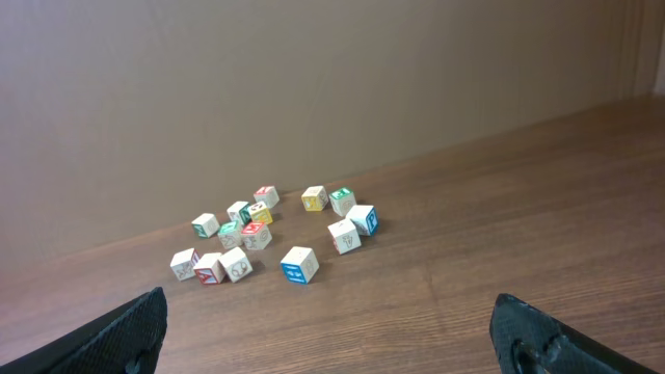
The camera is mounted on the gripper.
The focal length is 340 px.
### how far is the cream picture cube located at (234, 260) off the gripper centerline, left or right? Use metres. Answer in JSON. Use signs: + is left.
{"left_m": 0.125}

